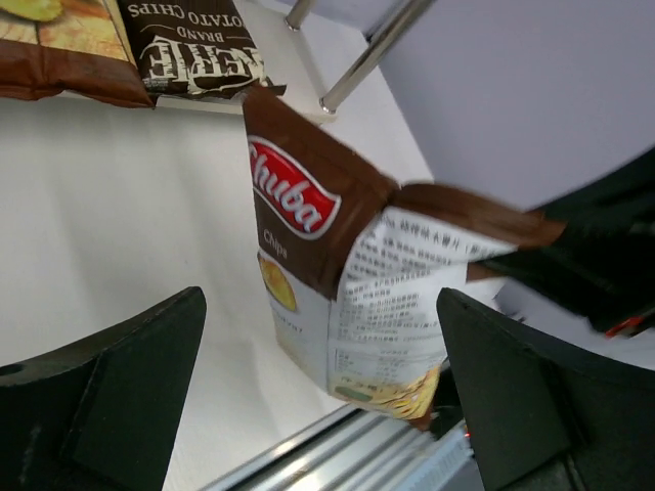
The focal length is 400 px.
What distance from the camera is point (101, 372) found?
80mm

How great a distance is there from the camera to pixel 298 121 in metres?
0.20

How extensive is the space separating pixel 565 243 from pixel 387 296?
0.09 metres

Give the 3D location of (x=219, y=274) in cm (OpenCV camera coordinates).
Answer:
(-12.3, 2.9, 44.9)

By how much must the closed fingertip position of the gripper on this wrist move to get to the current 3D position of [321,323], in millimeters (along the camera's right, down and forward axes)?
(-2, 24, 84)

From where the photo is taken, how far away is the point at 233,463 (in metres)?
0.38

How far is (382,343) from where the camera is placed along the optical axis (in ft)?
0.74

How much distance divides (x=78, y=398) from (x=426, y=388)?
242 millimetres

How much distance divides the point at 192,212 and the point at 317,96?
0.879 feet

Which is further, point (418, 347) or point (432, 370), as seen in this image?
point (432, 370)

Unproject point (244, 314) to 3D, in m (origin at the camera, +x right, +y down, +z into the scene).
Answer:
(-0.095, 0.073, 0.446)

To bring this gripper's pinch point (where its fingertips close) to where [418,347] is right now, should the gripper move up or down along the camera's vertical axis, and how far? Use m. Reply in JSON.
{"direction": "down", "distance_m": 0.036}

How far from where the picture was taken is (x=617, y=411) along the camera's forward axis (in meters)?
0.06

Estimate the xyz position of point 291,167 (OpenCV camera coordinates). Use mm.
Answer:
(-19, -40, 196)

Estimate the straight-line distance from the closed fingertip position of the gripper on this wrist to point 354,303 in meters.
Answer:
0.06

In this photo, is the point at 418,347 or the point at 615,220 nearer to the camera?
the point at 615,220

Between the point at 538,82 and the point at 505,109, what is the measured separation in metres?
0.07

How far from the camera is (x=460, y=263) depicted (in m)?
0.19

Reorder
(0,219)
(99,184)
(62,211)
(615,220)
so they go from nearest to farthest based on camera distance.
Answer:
(615,220) < (0,219) < (62,211) < (99,184)

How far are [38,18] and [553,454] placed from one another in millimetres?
420

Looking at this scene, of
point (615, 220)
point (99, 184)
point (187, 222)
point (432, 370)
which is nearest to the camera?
point (615, 220)

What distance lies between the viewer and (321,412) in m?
0.45

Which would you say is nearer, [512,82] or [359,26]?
[512,82]

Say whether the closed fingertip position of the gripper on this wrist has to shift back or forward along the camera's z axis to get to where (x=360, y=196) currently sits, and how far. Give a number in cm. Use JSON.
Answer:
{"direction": "forward", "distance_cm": 3.8}

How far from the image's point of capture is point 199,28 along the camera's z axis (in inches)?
16.87

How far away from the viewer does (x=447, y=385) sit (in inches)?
22.62

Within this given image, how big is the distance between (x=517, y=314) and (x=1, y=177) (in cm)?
86.3
